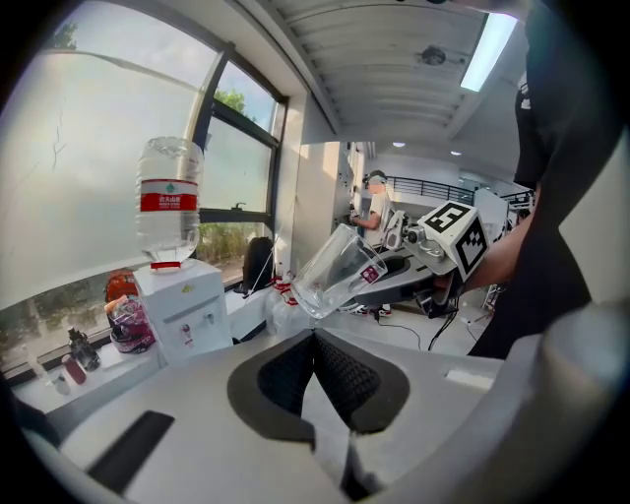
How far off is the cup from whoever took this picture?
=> 165 millimetres
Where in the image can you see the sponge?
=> sponge not visible
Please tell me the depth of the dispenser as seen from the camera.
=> 420 millimetres
